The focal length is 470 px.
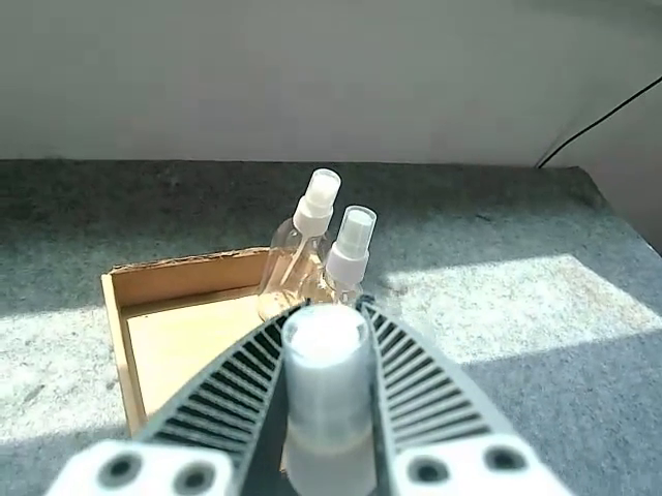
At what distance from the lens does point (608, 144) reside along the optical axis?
2.188ft

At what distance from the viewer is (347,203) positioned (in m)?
0.488

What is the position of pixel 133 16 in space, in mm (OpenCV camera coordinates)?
(-145, -170, 345)

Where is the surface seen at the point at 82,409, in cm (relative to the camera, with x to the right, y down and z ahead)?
(-15.0, 9.9, 28.4)

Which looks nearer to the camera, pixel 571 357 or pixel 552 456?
pixel 552 456

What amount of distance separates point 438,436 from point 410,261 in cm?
37.3

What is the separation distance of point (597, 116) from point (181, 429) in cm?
69.0

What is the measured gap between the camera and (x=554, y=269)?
511mm

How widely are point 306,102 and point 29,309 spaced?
0.292 meters

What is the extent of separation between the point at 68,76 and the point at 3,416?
249mm

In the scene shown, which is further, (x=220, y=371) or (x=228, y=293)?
(x=228, y=293)

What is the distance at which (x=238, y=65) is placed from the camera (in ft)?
1.321

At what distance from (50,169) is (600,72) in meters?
0.603

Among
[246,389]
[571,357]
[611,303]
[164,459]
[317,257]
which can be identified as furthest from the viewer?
[611,303]

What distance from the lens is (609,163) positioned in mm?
704

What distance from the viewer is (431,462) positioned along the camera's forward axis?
7.5cm

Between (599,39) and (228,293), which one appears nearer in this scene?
(228,293)

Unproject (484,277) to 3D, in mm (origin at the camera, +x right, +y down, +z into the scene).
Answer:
(155, 31, 469)

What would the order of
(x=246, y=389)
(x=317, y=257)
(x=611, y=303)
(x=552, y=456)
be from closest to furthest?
(x=246, y=389) < (x=317, y=257) < (x=552, y=456) < (x=611, y=303)

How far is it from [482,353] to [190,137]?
329 mm

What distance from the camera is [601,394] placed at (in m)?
0.408

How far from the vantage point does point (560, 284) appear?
0.496m

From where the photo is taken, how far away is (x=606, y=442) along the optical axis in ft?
1.230
